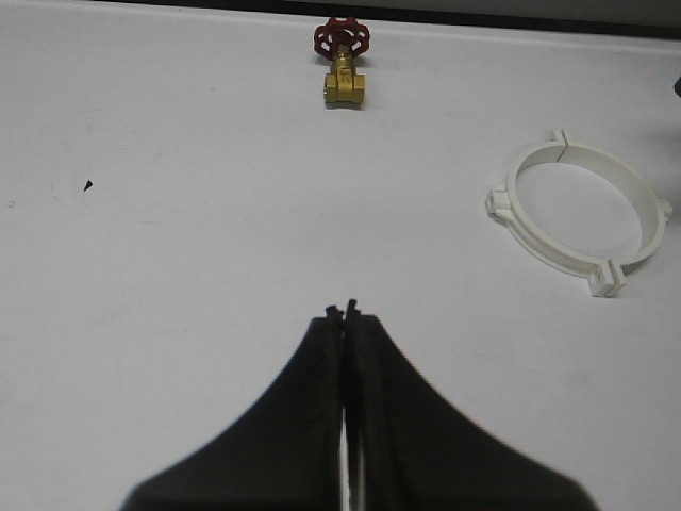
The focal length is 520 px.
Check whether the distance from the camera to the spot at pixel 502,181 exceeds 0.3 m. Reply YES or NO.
YES

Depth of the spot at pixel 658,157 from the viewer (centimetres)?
around 47.7 cm

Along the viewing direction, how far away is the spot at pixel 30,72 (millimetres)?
around 452 mm

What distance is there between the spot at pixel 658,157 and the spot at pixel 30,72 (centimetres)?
around 55.9 cm

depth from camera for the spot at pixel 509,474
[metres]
around 0.063 m

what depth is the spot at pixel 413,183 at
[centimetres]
around 42.8 cm

